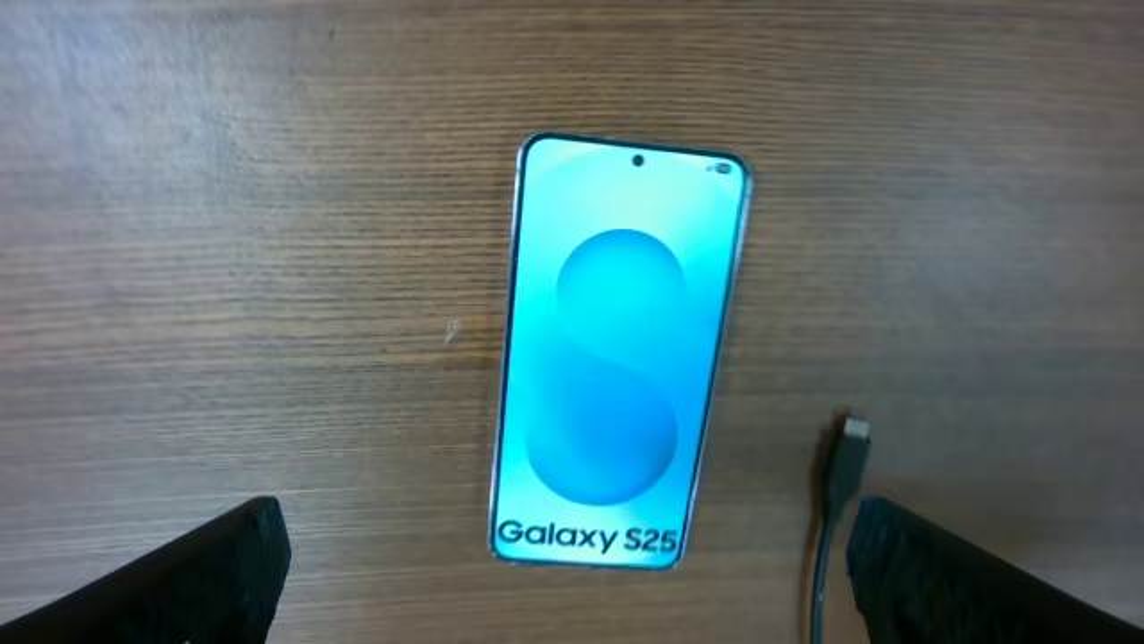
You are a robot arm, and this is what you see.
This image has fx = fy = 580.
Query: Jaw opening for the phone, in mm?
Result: Something like 70 mm.
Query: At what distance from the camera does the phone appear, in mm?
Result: I'd say 182 mm.
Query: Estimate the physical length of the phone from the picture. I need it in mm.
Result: Probably 148 mm.
